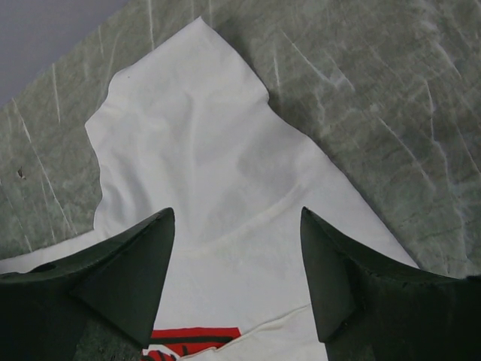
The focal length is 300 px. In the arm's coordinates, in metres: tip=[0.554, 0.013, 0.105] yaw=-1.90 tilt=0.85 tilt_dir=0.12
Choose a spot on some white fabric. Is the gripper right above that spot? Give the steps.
White fabric: at (188, 137)
Where the gripper would land: (290, 190)
Gap right in the picture ≈ -0.092 m
Gap up in the picture ≈ 0.041 m
Picture right, in the arm's axes = (cos(yaw), sin(yaw)) = (cos(-1.90), sin(-1.90)) = (-0.323, -0.946)
Picture up, in the arm's axes = (-sin(yaw), cos(yaw)) = (0.946, -0.323)
Move = gap right × picture right + gap up × picture up = -0.092 × (-0.323, -0.946) + 0.041 × (0.946, -0.323) = (0.069, 0.074) m
New position = tip + move = (0.554, 0.013) + (0.069, 0.074) = (0.623, 0.087) m
Distance to move = √(0.069² + 0.074²) = 0.101 m
Lined up (within 0.02 m)? 0.101 ≥ 0.02, so no
